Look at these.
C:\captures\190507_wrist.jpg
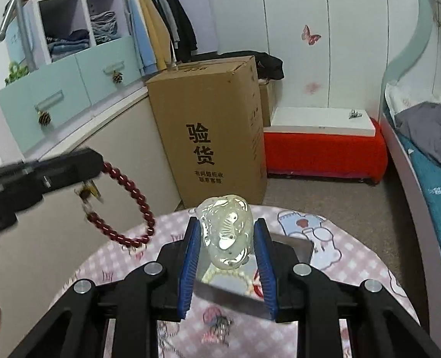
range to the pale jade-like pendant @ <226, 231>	5 inches
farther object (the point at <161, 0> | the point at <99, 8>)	the point at <161, 0>
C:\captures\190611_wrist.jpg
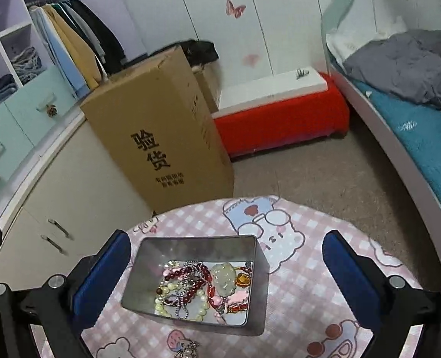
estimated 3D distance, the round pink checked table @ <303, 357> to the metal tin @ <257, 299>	3 inches
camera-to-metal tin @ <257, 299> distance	8 inches
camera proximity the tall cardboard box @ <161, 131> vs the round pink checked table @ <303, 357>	the round pink checked table
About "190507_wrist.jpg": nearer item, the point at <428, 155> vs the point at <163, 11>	the point at <428, 155>
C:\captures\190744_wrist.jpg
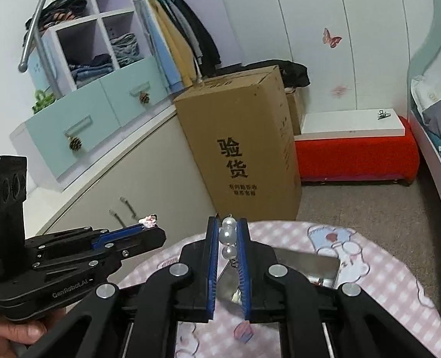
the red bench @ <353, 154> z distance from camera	46 inches
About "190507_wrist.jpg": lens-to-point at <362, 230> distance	43 inches
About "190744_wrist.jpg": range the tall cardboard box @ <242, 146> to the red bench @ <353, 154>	26 inches
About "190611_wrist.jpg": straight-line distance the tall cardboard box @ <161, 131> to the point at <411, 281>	37 inches
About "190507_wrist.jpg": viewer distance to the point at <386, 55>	42 inches
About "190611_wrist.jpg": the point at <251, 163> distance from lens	58 inches
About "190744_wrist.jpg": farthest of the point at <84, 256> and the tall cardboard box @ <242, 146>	the tall cardboard box @ <242, 146>
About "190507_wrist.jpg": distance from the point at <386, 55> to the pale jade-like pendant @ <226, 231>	63 inches
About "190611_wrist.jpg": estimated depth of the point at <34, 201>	25 inches
